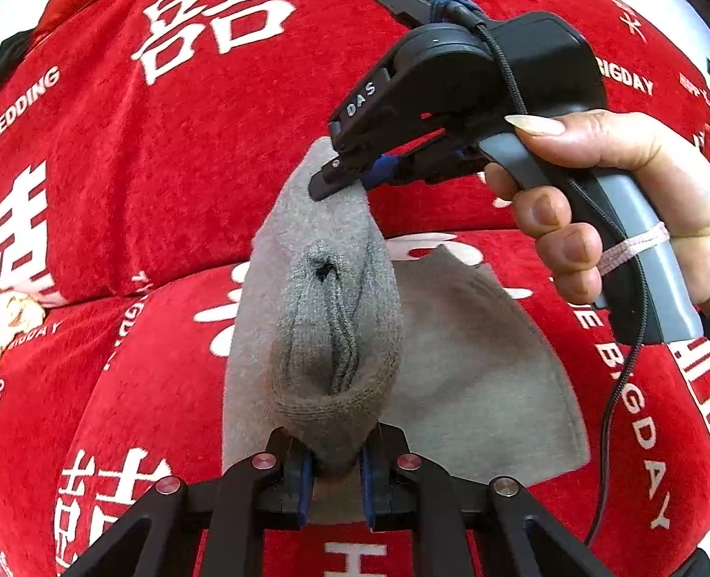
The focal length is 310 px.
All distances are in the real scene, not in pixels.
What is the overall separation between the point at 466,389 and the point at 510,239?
296mm

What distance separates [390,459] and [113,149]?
0.47 metres

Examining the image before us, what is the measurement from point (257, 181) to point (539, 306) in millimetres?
356

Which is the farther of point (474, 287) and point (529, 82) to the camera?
point (474, 287)

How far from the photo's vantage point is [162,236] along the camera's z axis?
0.37 meters

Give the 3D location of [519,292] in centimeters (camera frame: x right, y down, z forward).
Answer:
(19.1, 0.1, 33.1)

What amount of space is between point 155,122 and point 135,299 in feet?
0.96

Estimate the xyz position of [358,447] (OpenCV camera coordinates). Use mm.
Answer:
(1, 47, 85)

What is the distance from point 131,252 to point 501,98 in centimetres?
48.8

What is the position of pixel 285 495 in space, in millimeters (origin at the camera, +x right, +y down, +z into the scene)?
(-17, 51, 64)

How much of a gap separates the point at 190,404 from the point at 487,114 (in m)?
0.31

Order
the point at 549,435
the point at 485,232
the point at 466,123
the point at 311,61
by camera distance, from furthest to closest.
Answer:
the point at 485,232 → the point at 311,61 → the point at 549,435 → the point at 466,123

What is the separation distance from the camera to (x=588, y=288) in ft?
0.31

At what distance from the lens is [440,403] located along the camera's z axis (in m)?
0.21

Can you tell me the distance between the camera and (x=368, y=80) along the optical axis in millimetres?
113

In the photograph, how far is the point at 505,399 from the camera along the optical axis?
0.690 ft

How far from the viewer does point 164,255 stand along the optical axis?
395mm

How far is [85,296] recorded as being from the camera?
1.302 ft

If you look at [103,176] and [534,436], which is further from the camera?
[103,176]

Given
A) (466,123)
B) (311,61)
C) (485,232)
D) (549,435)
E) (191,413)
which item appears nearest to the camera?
(466,123)

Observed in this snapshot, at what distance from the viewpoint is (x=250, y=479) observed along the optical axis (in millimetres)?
64

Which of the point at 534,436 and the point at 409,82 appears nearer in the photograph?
the point at 409,82

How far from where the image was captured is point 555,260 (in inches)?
4.20
